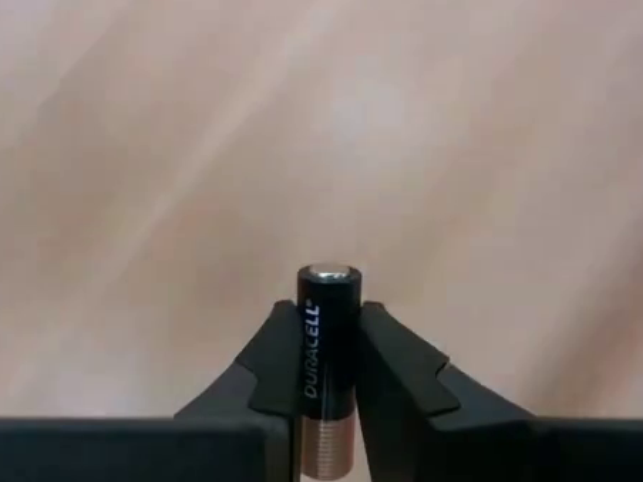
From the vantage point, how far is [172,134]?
127 millimetres

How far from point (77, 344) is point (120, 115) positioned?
0.067 m

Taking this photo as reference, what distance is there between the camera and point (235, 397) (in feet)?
0.202

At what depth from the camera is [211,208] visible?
0.133 m

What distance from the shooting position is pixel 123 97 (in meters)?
0.123

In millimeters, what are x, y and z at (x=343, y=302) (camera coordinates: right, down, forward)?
(4, 12, 94)

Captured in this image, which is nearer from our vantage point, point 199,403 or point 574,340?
point 199,403

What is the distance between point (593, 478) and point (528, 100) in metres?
0.138

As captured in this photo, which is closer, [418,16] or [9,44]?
[9,44]

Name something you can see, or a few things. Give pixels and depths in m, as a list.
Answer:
- silvery cap [327,272]: 0.097 m

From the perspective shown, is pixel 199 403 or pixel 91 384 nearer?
pixel 199 403

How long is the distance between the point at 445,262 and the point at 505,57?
0.067 metres

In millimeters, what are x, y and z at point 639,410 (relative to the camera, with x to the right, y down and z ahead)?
(121, 65, 182)

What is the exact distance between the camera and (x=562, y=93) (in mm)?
154

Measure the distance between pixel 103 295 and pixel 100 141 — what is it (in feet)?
0.143

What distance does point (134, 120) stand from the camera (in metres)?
0.124

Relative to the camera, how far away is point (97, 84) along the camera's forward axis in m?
0.121

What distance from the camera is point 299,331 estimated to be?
0.088 meters
